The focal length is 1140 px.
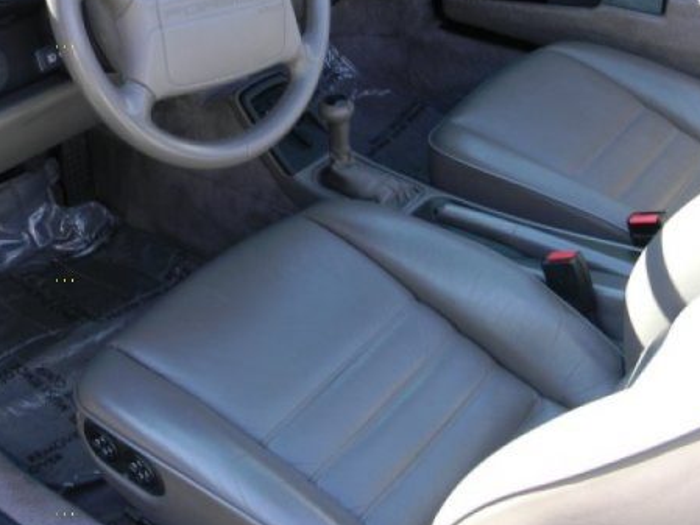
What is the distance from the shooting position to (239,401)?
1.52 meters

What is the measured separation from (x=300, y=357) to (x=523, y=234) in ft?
2.16

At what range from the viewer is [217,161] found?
1743mm

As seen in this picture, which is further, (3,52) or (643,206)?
(643,206)

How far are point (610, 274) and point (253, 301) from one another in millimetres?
653

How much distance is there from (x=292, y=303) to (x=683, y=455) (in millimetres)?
862

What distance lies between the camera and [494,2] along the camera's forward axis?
2.92m

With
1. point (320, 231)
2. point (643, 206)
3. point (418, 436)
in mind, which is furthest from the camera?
point (643, 206)

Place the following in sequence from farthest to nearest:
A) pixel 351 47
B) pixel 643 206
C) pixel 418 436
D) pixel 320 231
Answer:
pixel 351 47 > pixel 643 206 > pixel 320 231 > pixel 418 436

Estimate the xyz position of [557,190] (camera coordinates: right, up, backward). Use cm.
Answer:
(40, 14, -220)

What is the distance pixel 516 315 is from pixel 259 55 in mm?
573

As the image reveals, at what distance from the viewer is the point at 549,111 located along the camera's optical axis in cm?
232

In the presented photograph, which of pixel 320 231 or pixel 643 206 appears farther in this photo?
pixel 643 206

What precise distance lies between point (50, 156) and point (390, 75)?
3.27 feet

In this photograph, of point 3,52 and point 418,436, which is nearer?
point 418,436

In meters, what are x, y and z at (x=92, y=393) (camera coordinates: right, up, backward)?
(-0.35, -0.18, -1.56)

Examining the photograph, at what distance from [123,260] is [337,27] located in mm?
889

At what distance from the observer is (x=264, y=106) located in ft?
7.65

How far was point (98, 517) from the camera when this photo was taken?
1.91 m

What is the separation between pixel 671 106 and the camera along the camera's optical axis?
2329mm

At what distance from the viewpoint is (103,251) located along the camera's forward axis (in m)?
2.58

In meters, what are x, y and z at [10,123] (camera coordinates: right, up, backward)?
(-0.55, 0.23, -1.85)

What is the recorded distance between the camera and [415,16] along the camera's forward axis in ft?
10.0
